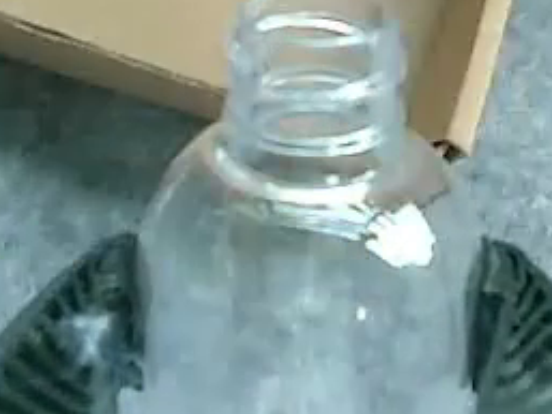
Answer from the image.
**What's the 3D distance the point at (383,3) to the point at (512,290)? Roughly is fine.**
About 15 cm

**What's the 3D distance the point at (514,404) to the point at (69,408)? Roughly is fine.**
About 4 cm

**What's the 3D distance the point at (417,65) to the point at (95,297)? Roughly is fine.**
About 15 cm

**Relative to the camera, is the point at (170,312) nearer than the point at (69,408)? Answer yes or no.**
No

